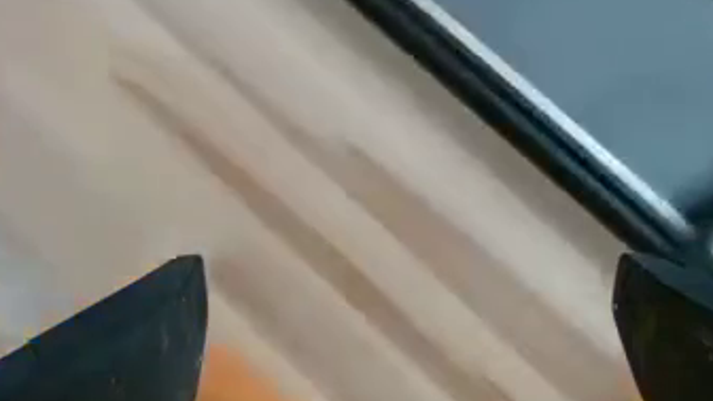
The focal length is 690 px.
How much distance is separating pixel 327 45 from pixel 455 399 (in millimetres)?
217

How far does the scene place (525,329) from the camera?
37.8 cm

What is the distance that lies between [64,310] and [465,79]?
25.5cm

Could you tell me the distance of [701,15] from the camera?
169.6 centimetres

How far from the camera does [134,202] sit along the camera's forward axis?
0.362 metres

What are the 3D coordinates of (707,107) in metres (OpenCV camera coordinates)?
(0.827, -0.220, 1.594)

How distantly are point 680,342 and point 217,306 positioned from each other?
0.288 metres

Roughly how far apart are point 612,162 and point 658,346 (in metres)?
0.348

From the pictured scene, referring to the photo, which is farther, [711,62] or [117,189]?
[711,62]

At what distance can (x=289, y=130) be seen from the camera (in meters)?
0.392

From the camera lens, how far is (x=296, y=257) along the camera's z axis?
14.48 inches

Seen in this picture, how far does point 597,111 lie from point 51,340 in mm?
1577

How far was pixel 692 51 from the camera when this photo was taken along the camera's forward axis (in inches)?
64.89

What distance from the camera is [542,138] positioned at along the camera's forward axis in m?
0.407

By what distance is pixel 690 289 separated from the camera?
9.0 centimetres

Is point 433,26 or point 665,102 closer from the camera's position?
point 433,26

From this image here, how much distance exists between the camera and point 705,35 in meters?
1.675

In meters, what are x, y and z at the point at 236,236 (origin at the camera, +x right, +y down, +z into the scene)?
(-0.063, 0.019, 0.366)

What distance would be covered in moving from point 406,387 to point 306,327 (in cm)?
5.9

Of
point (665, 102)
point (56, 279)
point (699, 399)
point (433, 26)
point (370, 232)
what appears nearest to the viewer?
point (699, 399)

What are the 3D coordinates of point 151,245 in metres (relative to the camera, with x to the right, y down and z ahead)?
(-0.105, 0.023, 0.356)

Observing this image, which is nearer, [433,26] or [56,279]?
[56,279]

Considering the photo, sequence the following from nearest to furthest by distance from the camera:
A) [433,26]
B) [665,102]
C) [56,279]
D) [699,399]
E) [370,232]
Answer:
[699,399] < [56,279] < [370,232] < [433,26] < [665,102]
